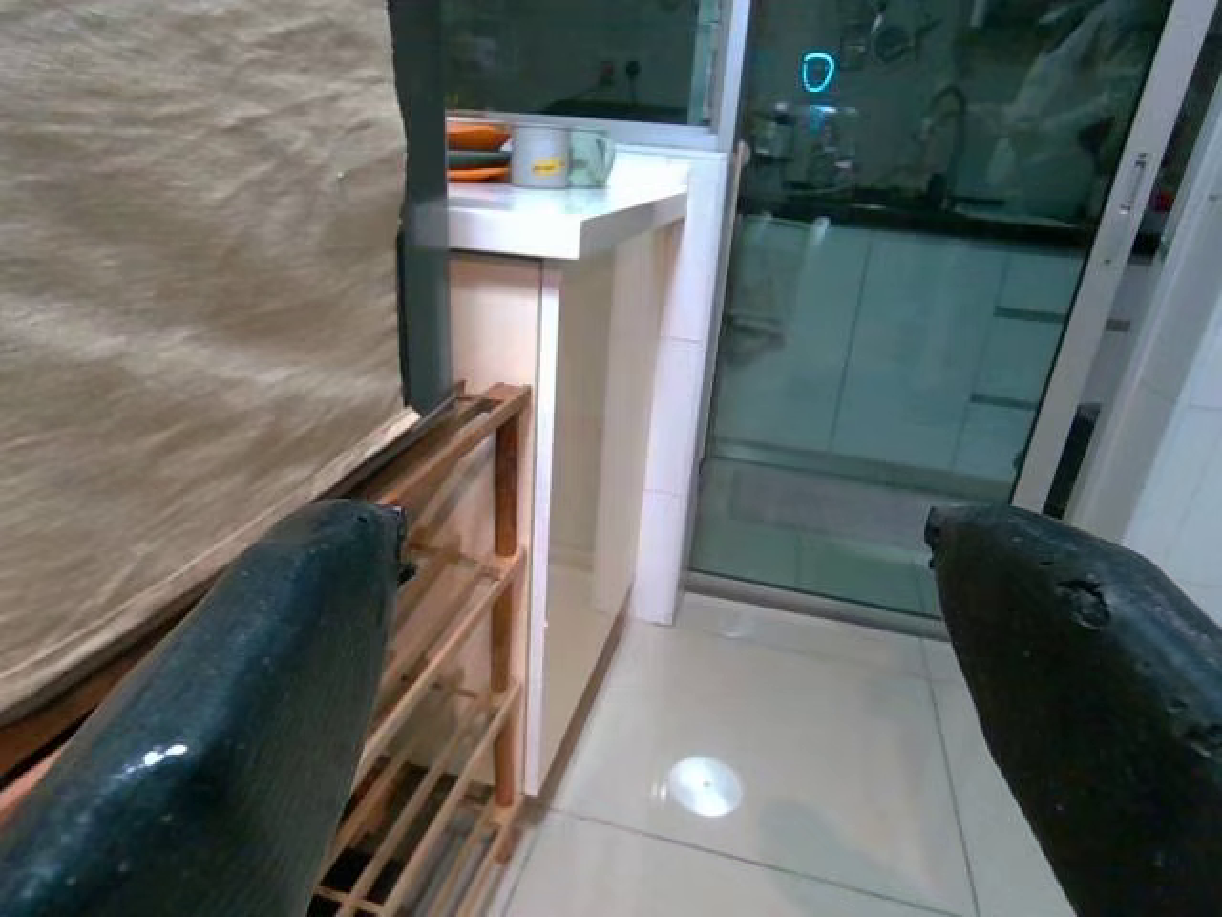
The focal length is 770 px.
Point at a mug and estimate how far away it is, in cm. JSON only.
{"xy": [541, 144], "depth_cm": 97.4}
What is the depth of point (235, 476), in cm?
38.9
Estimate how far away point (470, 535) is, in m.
0.77
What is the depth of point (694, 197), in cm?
108.5
